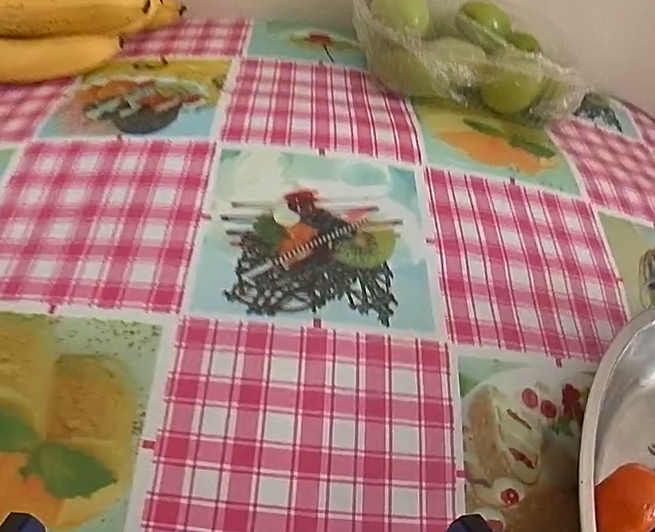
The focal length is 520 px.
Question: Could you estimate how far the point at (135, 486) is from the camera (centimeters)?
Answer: 17.4 cm

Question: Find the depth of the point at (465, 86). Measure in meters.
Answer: 0.358 m

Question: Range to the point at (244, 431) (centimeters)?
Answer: 19.6 cm

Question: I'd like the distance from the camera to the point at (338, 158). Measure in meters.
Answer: 0.309 m

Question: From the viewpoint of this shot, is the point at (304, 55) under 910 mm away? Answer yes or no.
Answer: Yes

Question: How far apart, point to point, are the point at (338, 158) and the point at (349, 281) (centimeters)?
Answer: 9.1 cm

